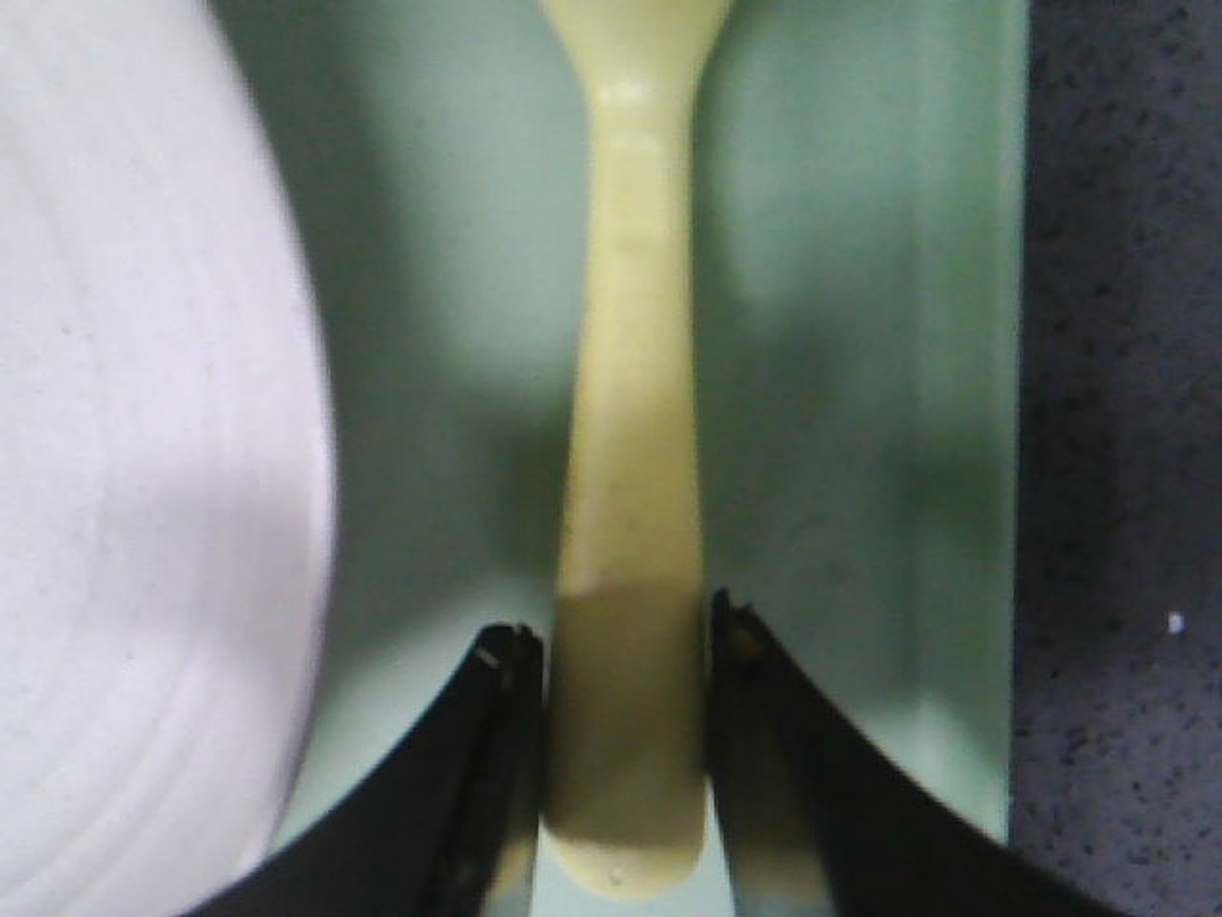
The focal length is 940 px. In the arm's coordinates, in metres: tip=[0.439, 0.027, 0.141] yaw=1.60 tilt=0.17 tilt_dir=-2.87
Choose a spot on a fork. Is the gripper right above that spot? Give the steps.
Fork: pixel (629, 497)
Where the gripper would land: (628, 694)
Offset right in the image: about 0.001 m
Offset up in the image: about 0.024 m
Image right, in the arm's axes = (cos(yaw), sin(yaw)) = (cos(1.60), sin(1.60)) = (-0.029, 1.000)
Image up, in the arm's axes = (-sin(yaw), cos(yaw)) = (-1.000, -0.029)
Move = offset right * image right + offset up * image up = 0.001 * (-0.029, 1.000) + 0.024 * (-1.000, -0.029) = (-0.024, 0.000) m
New position = tip + move = (0.439, 0.027) + (-0.024, 0.000) = (0.415, 0.027) m
Length of the move = sqrt((-0.024)^2 + 0.000^2) = 0.024 m
Lined up (within 0.02 m)? 0.024 >= 0.02, so no
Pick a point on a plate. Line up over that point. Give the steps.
Plate: pixel (132, 478)
Where the gripper would land: (628, 694)
Offset right in the image: about -0.066 m
Offset up in the image: about 0.025 m
Image right, in the arm's axes = (cos(yaw), sin(yaw)) = (cos(1.60), sin(1.60)) = (-0.029, 1.000)
Image up, in the arm's axes = (-sin(yaw), cos(yaw)) = (-1.000, -0.029)
Move = offset right * image right + offset up * image up = -0.066 * (-0.029, 1.000) + 0.025 * (-1.000, -0.029) = (-0.023, -0.067) m
New position = tip + move = (0.439, 0.027) + (-0.023, -0.067) = (0.416, -0.040) m
Length of the move = sqrt((-0.023)^2 + (-0.067)^2) = 0.071 m
Lined up already (within 0.02 m)? 0.071 >= 0.02, so no
